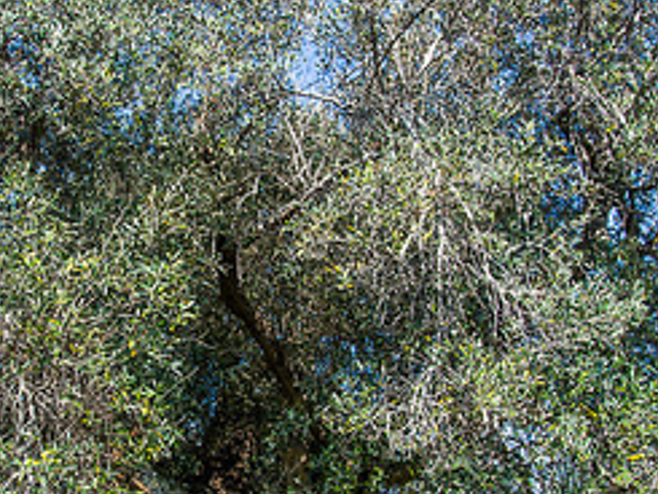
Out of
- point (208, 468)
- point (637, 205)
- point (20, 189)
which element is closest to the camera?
point (20, 189)

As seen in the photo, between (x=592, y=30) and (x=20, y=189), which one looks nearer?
(x=20, y=189)

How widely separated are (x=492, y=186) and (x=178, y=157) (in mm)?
4071

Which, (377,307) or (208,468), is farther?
(208,468)

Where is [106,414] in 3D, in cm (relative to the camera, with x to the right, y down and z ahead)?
(-251, 190, 982)

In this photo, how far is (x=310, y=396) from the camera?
1297 centimetres

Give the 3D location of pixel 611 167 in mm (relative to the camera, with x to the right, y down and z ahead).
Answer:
(3549, -986, 12440)

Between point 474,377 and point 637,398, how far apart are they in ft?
5.81

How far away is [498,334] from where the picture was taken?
11185 mm

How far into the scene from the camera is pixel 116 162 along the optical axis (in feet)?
39.7

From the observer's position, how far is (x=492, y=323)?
10.8 m

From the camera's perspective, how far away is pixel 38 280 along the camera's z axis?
30.9 feet

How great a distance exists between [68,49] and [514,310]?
6392 mm

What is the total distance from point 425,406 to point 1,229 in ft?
16.9

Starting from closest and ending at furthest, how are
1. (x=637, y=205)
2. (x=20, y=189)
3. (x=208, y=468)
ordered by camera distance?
(x=20, y=189), (x=637, y=205), (x=208, y=468)

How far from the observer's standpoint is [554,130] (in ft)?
43.7

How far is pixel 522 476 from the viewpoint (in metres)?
10.4

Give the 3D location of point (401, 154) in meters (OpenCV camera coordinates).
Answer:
(0.81, -1.08, 11.06)

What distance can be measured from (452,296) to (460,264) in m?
0.70

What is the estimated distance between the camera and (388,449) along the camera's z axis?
1064 centimetres

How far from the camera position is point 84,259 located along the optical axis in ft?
32.4

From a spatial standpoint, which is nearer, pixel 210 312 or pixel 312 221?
pixel 312 221

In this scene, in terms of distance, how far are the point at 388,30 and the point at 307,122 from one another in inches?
62.7
